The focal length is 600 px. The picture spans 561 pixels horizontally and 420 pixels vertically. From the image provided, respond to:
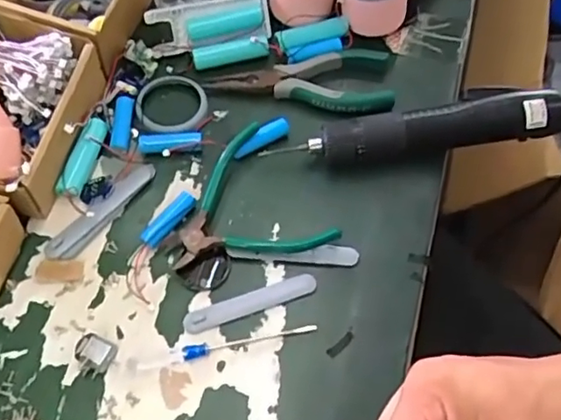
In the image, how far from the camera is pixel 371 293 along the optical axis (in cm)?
42.6

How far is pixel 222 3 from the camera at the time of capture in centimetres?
51.6

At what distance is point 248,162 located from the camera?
18.64 inches

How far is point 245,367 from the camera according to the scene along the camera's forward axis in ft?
1.32

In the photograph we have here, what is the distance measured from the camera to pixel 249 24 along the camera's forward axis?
526 mm

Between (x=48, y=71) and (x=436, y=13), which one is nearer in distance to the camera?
(x=48, y=71)

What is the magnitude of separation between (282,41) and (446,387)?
33.6 centimetres

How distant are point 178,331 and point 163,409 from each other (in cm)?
5.2

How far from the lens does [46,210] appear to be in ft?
1.45

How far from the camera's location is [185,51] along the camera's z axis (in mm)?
522

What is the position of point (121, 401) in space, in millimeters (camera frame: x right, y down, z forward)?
(-103, 124, 392)

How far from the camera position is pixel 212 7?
51.5 cm

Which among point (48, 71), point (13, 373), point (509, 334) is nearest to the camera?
point (13, 373)

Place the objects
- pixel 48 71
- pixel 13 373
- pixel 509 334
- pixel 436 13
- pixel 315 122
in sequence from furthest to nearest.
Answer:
1. pixel 509 334
2. pixel 436 13
3. pixel 315 122
4. pixel 48 71
5. pixel 13 373

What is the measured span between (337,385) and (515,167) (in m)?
0.38

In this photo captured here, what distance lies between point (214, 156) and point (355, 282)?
0.15 m

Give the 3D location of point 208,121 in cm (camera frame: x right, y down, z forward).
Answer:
(-5.9, -7.3, 49.3)

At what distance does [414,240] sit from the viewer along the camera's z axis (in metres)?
0.45

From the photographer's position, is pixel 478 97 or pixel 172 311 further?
pixel 478 97

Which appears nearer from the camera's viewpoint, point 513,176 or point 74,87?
point 74,87

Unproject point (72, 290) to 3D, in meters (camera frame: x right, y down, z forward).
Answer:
(-0.146, 0.057, 0.425)

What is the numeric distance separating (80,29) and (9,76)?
2.63 inches

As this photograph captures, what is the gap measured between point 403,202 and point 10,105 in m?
0.30
